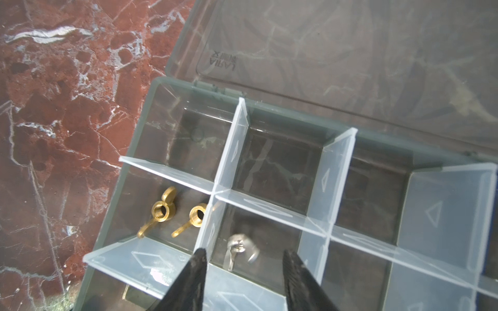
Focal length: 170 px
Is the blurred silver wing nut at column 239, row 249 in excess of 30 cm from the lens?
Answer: no
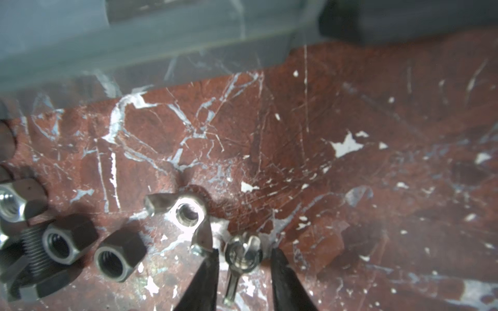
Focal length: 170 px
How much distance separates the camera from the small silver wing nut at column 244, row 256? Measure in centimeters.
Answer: around 9.3 cm
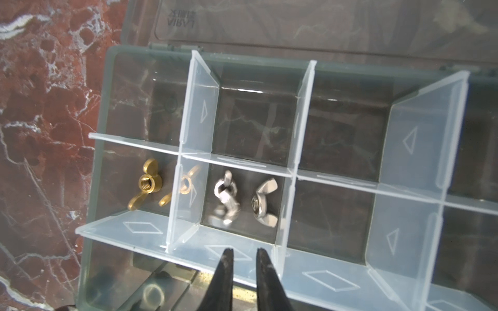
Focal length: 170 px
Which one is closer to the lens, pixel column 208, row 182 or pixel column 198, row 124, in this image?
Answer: pixel column 198, row 124
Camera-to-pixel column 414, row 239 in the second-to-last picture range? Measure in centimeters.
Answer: around 8.2 cm
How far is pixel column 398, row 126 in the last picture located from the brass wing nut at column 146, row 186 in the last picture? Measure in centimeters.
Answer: around 21.8 cm
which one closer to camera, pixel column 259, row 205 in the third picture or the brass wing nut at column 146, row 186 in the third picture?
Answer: pixel column 259, row 205 in the third picture
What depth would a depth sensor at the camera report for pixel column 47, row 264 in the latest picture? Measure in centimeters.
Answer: around 20.5 cm
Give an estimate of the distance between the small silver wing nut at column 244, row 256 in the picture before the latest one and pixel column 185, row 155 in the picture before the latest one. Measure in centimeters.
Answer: around 5.9 cm
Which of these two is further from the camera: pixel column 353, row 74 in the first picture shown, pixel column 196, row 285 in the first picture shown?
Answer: pixel column 353, row 74 in the first picture shown
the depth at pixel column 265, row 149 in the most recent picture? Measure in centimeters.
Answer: around 16.0 cm
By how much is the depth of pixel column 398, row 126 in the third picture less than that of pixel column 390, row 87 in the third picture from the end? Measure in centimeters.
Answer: 3.3 cm
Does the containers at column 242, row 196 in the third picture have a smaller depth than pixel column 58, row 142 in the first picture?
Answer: yes
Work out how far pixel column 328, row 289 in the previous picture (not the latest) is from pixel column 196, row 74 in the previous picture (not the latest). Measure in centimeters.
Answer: around 12.5 cm
